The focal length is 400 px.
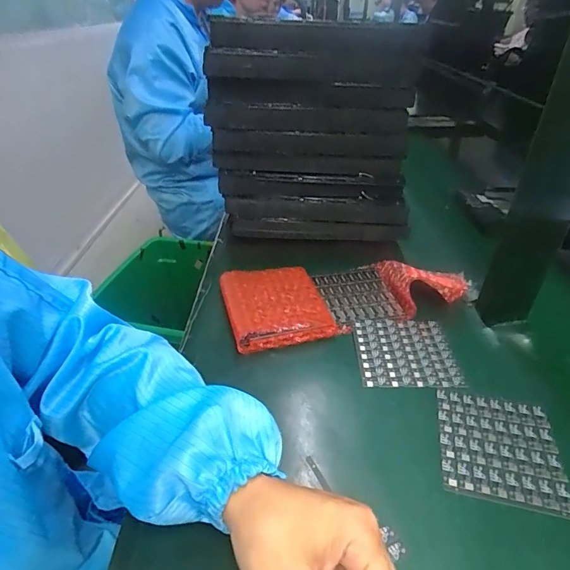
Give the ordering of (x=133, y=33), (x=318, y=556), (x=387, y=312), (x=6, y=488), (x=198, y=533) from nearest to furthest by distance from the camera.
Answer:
(x=318, y=556) < (x=6, y=488) < (x=198, y=533) < (x=387, y=312) < (x=133, y=33)

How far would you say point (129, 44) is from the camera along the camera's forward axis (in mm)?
869

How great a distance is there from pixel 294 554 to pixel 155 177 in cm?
107.5

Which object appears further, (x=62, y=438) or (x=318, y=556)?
(x=62, y=438)

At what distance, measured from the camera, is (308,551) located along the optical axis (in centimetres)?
20.9

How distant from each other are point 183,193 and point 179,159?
11.5 cm

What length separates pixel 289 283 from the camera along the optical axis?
498 mm

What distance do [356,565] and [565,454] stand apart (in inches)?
9.38

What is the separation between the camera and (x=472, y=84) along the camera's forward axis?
87.32 inches

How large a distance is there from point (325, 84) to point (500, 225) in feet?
1.308

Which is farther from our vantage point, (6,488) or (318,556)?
(6,488)

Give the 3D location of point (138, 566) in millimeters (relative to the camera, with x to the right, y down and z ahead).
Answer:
(-98, 189, 267)

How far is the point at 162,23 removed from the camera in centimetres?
90.5

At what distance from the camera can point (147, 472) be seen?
0.823 feet

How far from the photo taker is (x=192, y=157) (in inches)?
40.07

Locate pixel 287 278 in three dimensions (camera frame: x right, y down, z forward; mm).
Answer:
(4, -8, 507)

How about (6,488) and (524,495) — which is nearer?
(6,488)

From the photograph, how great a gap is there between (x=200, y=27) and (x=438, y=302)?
88.5 cm

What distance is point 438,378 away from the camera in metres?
0.401

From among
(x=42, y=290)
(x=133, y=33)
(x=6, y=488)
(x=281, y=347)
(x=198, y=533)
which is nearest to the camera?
(x=6, y=488)

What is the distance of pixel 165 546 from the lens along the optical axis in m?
0.275

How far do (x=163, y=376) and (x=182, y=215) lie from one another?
91.9 cm

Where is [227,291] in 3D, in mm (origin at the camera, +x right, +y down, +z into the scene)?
(-70, 8, 481)
